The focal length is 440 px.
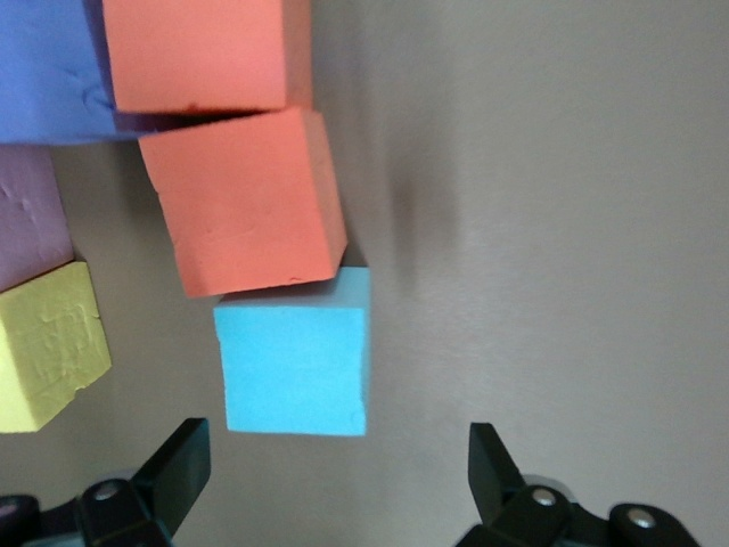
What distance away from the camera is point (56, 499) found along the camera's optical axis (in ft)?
0.917

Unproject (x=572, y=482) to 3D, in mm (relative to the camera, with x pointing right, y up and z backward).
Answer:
(121, -121, -260)

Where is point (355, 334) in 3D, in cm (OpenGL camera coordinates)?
(-0.5, -2.1, -16.7)

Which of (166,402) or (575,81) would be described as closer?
(575,81)

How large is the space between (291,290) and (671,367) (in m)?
0.206

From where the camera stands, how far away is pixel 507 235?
0.216 meters

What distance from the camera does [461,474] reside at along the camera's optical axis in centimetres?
26.2

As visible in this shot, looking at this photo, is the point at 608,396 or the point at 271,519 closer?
the point at 608,396

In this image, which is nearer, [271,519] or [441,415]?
[441,415]

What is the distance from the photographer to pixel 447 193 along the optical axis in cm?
21.1

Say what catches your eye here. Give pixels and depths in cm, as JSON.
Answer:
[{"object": "light blue matte cube", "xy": [294, 368], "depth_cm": 17.2}, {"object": "orange matte cube", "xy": [245, 201], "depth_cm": 15.7}]

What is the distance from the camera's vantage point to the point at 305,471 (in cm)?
26.5

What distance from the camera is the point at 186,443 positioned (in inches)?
5.17

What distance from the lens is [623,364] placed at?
235 mm

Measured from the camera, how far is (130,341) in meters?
0.243

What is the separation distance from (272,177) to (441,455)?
0.621 feet

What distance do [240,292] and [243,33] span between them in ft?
0.305

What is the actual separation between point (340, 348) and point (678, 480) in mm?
231
